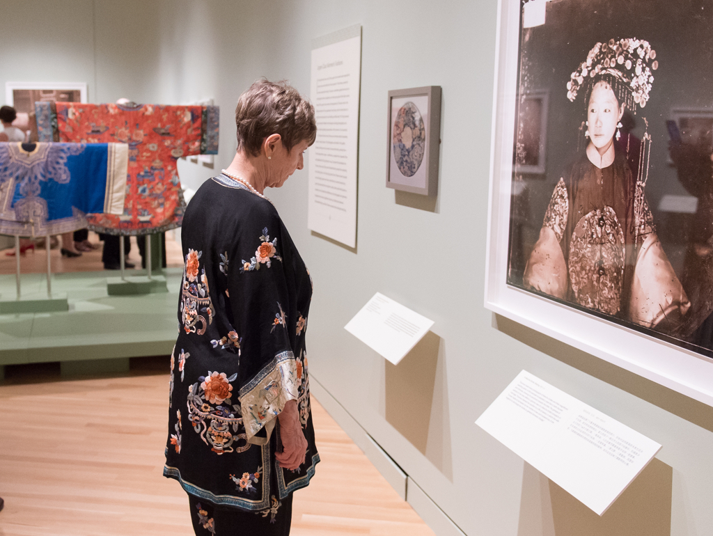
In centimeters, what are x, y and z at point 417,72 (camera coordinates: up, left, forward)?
(79, -25, 271)

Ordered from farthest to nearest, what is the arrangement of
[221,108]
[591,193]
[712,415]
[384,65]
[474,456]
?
[221,108], [384,65], [474,456], [591,193], [712,415]

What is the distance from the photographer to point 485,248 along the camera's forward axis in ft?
7.52

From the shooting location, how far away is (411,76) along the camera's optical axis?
9.07ft

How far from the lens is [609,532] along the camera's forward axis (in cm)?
179

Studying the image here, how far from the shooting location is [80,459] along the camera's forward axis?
3.39 m

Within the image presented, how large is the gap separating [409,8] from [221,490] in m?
2.03

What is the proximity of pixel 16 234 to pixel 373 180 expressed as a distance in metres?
2.73

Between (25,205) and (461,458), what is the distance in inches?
138

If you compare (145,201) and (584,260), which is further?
(145,201)

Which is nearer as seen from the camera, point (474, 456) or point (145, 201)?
point (474, 456)

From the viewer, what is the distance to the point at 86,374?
15.3ft

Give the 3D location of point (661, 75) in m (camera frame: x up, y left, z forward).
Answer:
(0.43, -0.68, 1.49)

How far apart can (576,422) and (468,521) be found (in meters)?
0.89

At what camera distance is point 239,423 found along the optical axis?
1613 millimetres

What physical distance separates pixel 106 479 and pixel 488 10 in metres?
2.65

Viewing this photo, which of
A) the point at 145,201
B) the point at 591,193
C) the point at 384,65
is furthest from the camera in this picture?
the point at 145,201

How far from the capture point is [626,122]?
63.1 inches

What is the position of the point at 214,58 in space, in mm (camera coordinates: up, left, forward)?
(2043, 1384, 6555)

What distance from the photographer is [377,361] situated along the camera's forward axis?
3.25m

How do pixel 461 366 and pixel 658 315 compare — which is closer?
pixel 658 315

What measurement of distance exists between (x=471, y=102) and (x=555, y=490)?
130 centimetres

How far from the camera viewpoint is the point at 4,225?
4508 millimetres
